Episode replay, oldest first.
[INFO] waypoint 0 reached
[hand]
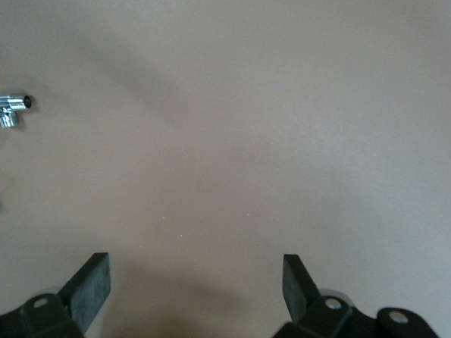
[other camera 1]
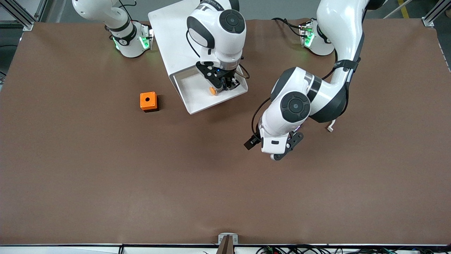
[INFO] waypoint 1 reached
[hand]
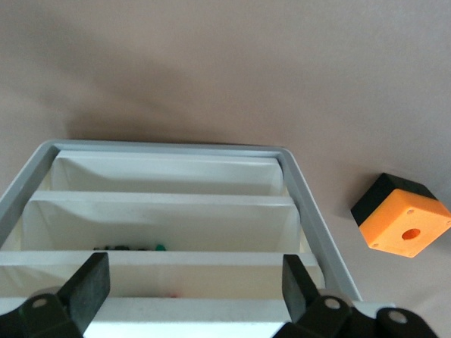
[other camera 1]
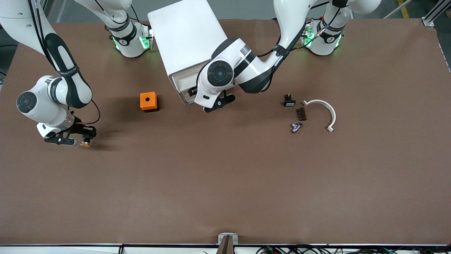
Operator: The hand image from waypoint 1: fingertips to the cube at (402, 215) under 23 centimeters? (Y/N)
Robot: N
